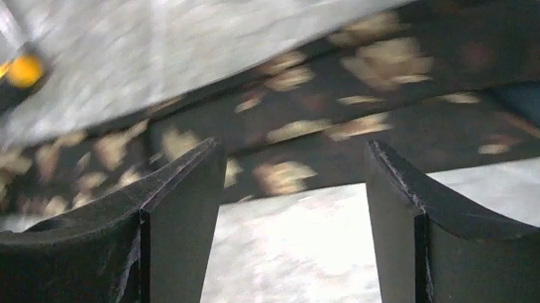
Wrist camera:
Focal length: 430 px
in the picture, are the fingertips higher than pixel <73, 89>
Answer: no
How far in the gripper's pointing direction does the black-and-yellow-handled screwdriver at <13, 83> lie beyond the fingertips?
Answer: 9.6 cm
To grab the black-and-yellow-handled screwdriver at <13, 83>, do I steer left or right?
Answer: left
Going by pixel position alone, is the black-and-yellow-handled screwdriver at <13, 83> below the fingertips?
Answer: no
